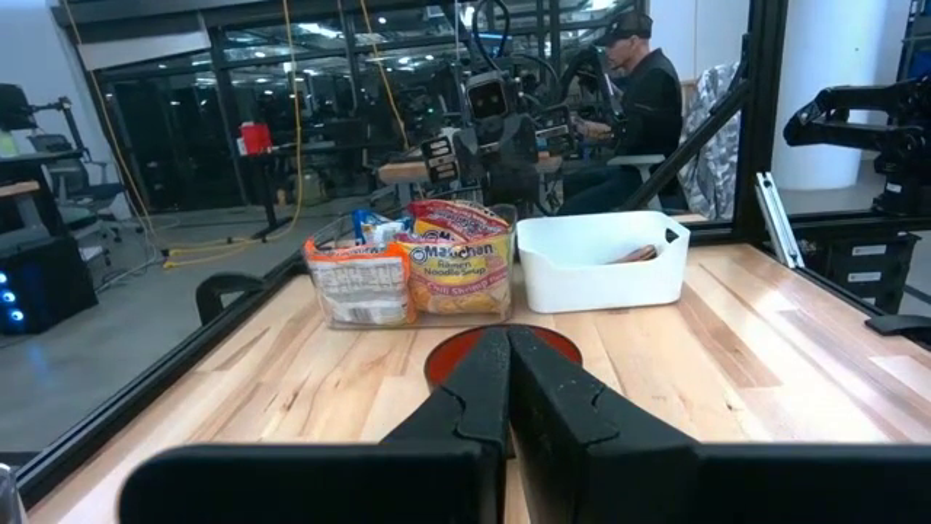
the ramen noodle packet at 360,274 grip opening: 0.111 meters
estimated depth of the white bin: 0.724 meters
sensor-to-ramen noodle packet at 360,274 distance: 0.557 meters
